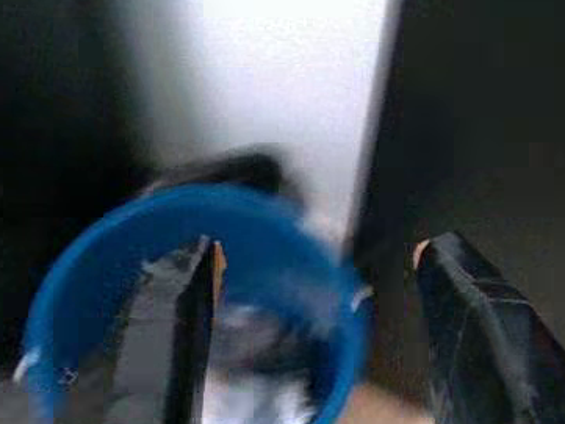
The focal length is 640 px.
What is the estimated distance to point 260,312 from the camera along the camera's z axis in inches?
33.12

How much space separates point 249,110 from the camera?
34.30 inches

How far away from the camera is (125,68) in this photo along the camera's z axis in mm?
926

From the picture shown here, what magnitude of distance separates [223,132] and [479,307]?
0.865 metres

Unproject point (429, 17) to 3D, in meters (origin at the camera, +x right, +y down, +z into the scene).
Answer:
(0.105, -0.139, 0.452)

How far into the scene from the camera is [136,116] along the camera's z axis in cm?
100.0

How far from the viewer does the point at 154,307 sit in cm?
7.9

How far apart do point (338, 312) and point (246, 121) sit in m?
0.318

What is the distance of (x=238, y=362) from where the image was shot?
796 millimetres

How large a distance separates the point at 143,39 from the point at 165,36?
42mm

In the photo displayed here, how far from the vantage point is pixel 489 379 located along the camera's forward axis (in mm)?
77

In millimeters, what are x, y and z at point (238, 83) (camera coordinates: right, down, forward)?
(-59, -173, 845)

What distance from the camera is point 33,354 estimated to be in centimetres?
60.7

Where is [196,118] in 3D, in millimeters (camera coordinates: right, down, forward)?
(-128, -140, 934)

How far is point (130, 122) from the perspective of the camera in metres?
1.011

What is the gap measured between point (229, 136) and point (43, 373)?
1.468 feet
